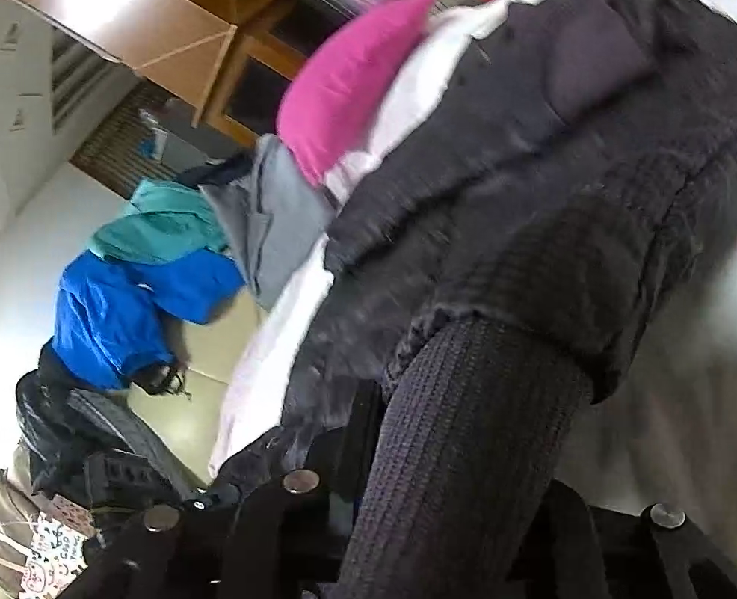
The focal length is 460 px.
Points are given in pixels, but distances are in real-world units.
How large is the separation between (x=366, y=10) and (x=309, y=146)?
2.002ft

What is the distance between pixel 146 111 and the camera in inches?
174.77

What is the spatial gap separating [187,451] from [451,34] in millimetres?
947

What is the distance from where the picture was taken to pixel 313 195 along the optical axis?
37.04 inches

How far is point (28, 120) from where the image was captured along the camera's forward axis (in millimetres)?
2918

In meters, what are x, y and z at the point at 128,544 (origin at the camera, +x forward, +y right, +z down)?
(0.068, -0.045, 0.045)

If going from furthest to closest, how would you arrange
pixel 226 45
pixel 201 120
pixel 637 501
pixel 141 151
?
pixel 141 151 → pixel 201 120 → pixel 226 45 → pixel 637 501

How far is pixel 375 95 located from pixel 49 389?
98.5 cm

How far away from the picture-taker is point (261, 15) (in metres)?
1.057

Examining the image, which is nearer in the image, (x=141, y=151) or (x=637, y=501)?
(x=637, y=501)

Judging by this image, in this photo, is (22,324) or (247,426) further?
(22,324)

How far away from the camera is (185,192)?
1.084 metres

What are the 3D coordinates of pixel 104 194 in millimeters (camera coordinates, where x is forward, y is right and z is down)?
(4029, -2689, -1010)

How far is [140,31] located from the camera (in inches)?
42.84

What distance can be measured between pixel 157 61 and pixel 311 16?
49.9 cm

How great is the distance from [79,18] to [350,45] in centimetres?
108.0

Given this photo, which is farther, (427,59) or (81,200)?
(81,200)

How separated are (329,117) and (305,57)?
0.493 m

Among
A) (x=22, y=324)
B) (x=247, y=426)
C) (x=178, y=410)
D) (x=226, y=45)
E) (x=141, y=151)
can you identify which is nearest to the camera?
(x=247, y=426)

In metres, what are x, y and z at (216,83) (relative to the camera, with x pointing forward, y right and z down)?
(1.183, -0.453, -0.615)

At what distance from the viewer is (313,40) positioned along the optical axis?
1.134m

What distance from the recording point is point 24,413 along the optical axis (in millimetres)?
903

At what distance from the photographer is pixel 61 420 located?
869 millimetres
